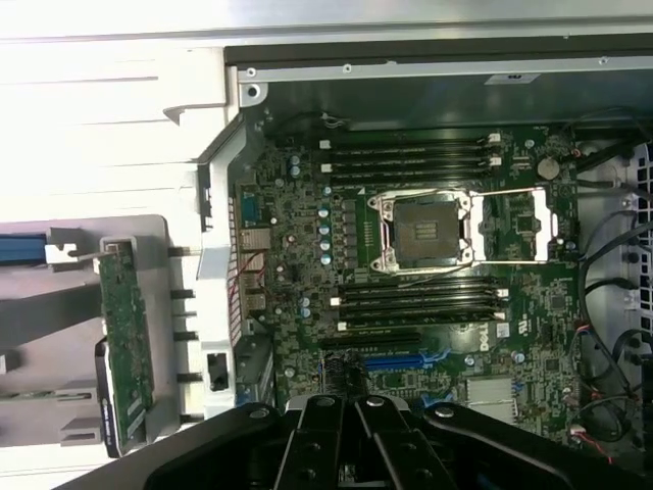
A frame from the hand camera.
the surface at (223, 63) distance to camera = 20 centimetres.
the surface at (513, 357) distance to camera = 37 centimetres.
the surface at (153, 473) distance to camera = 8 centimetres.
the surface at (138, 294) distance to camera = 34 centimetres.
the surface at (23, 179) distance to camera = 37 centimetres.
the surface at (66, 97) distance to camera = 37 centimetres.
